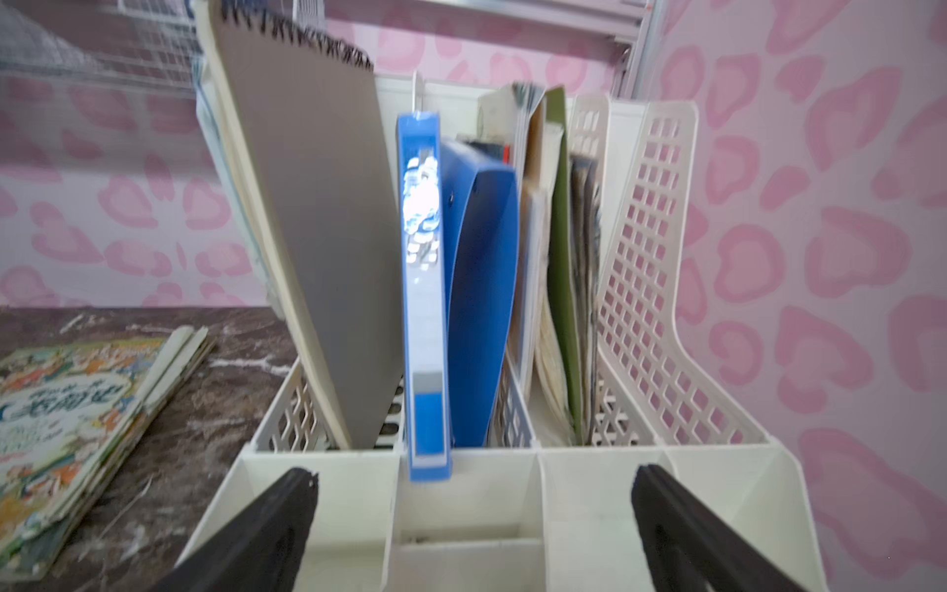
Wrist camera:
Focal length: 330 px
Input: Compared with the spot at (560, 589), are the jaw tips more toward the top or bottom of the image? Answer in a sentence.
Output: The jaw tips are closer to the top edge than the spot at (560, 589).
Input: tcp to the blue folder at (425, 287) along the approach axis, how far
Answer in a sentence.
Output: The forward distance from the fingertips along the gripper's pointing direction to the blue folder at (425, 287) is 2.9 inches.
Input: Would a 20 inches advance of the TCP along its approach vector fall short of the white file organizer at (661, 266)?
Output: no
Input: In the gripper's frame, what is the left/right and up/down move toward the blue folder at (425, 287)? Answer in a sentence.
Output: The in-plane displacement from the gripper axis to the blue folder at (425, 287) amounts to 0.8 inches left and 1.0 inches up.
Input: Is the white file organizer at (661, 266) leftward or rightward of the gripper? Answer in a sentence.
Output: The side of the gripper that the white file organizer at (661, 266) is on is the right.
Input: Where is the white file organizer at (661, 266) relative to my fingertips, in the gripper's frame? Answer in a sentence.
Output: Measured from the fingertips in the gripper's frame, the white file organizer at (661, 266) lies 7.3 inches right, 1.3 inches down and 9.6 inches forward.
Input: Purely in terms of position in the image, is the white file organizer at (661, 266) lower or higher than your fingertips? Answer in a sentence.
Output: The white file organizer at (661, 266) is higher in the image.
